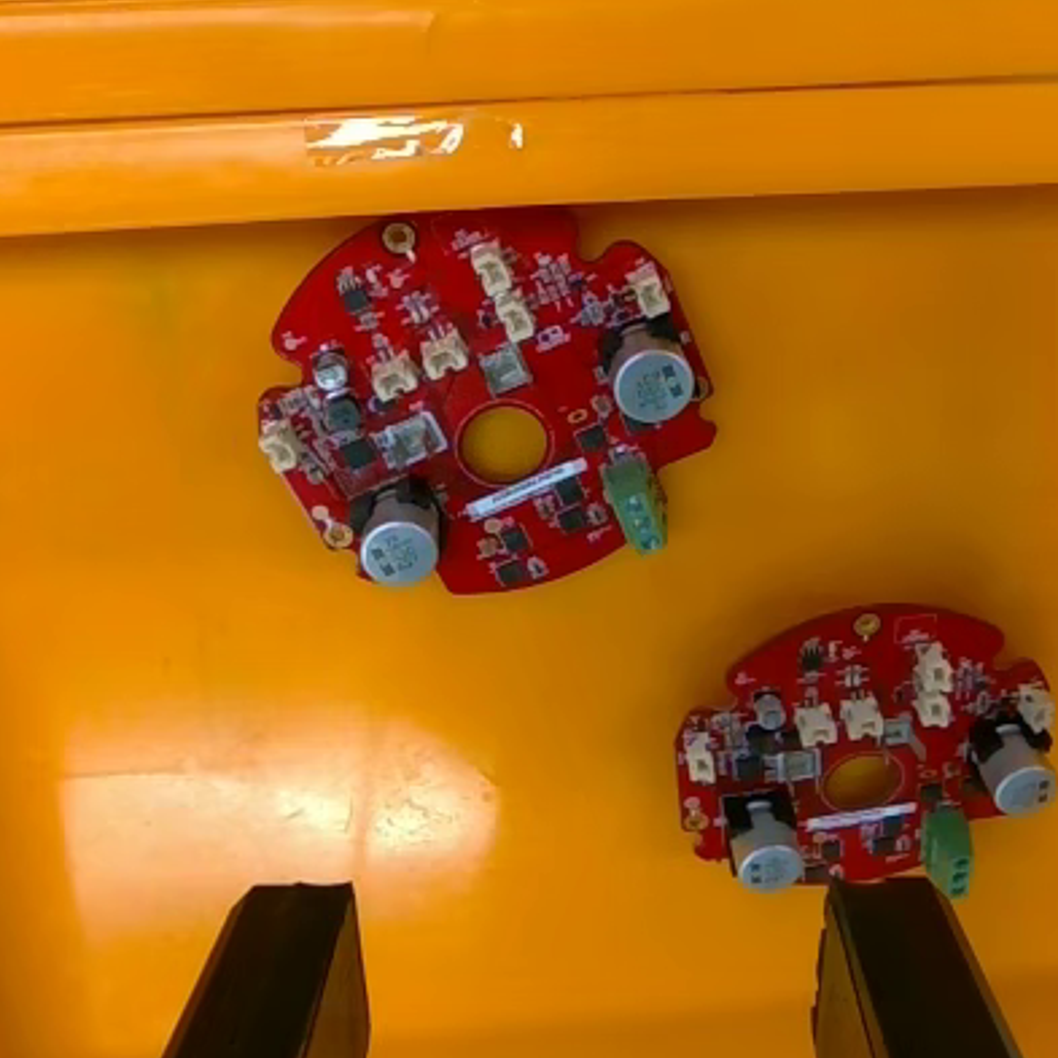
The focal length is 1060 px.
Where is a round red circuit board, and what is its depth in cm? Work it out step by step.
Location: (854, 730)
Edge pixels: (676, 752), (1047, 734)
Apparent size = sqrt((1047 - 676)^2 + (752 - 734)^2) = 371 px
True size: about 8.9 cm
Distance from the camera = focal length * true size / apparent size = 1060 * 8.9 / 371 = 25.4 cm
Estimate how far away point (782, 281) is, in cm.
22.8
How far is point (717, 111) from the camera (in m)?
0.154
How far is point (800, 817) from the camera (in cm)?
26.6
